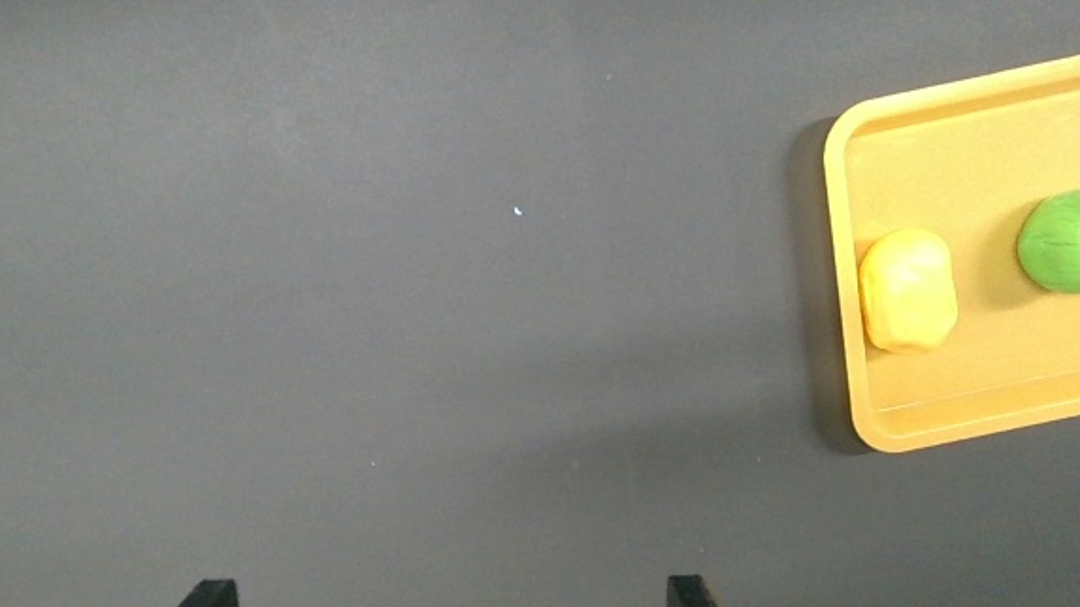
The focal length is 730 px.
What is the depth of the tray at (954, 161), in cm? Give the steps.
Actual span: about 26.2 cm
Edge pixels: (958, 82), (995, 431)
Apparent span = sqrt((995 - 958)^2 + (431 - 82)^2) = 351 px
Depth = focal length * actual span / apparent span = 730 * 26.2 / 351 = 54.5 cm
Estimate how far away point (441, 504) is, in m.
0.584
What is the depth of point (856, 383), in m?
0.545
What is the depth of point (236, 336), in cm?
55.3
